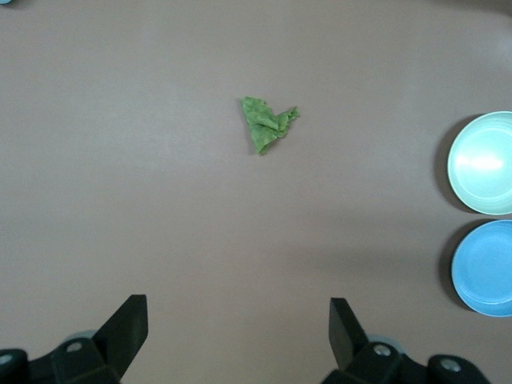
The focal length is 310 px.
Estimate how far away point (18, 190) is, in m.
0.626
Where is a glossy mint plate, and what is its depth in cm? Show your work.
Location: (481, 152)
Edge pixels: (479, 117), (479, 211)
Span in pixels = 211 - 117 = 94 px
Real span: about 18.3 cm
Depth = focal length * real span / span in pixels = 310 * 18.3 / 94 = 60.4 cm
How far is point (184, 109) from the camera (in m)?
0.612
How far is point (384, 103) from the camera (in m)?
0.610
